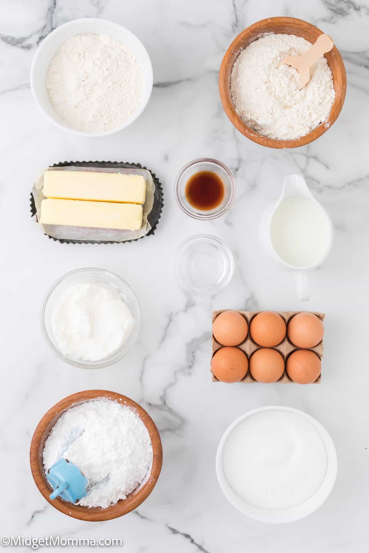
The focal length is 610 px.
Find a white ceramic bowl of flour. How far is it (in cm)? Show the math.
Pixel: (52, 50)
Edge pixels: (30, 77), (148, 58)
Apparent size = √((148 - 30)² + (77 - 58)²) = 120 px
Real size ≈ 13.9 cm
Depth = focal length · real size / apparent size = 610 · 13.9 / 120 = 70.7 cm
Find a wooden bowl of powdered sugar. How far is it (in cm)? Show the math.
Pixel: (101, 452)
Edge pixels: (53, 406), (146, 497)
Apparent size = √((146 - 53)² + (497 - 406)²) = 130 px
Real size ≈ 14.6 cm
Depth = focal length · real size / apparent size = 610 · 14.6 / 130 = 68.5 cm
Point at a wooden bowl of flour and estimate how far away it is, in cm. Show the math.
Pixel: (280, 29)
Edge pixels: (256, 22), (308, 143)
Apparent size = √((308 - 256)² + (143 - 22)²) = 132 px
Real size ≈ 14.9 cm
Depth = focal length · real size / apparent size = 610 · 14.9 / 132 = 68.9 cm
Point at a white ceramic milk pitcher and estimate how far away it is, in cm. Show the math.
Pixel: (297, 232)
Edge pixels: (291, 174), (303, 301)
Apparent size = √((303 - 291)² + (301 - 174)²) = 128 px
Real size ≈ 14.7 cm
Depth = focal length · real size / apparent size = 610 · 14.7 / 128 = 70.1 cm
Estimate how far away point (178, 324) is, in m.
0.758
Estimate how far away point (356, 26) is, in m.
0.755
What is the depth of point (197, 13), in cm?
75.2
